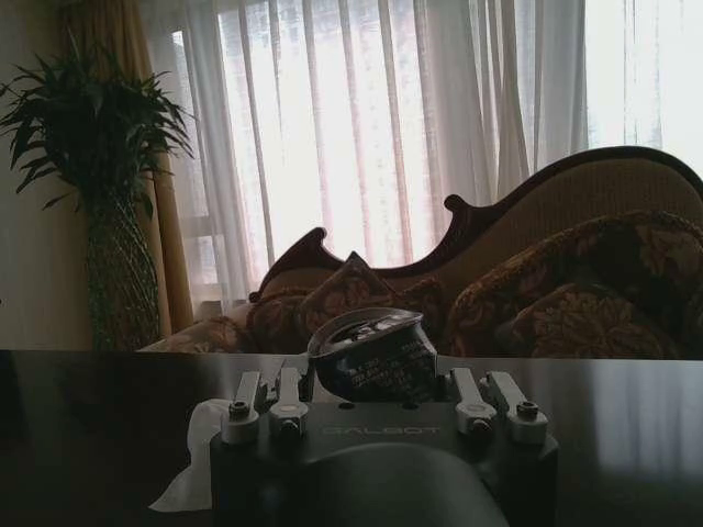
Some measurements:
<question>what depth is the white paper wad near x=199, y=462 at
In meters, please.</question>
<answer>The camera is 0.25 m from the white paper wad near x=199, y=462.</answer>
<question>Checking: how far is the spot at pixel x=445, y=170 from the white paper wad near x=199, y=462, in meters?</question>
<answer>Looks like 2.07 m.</answer>
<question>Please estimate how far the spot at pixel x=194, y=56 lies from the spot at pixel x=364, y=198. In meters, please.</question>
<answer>Roughly 1.31 m in a straight line.</answer>
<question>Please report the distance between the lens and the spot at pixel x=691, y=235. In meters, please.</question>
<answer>It's roughly 1.17 m from the lens.</answer>
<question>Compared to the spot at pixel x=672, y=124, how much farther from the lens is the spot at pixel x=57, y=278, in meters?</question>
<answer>My estimate is 0.65 m.</answer>
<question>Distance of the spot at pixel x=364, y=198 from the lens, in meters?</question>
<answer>It's about 2.29 m away.</answer>
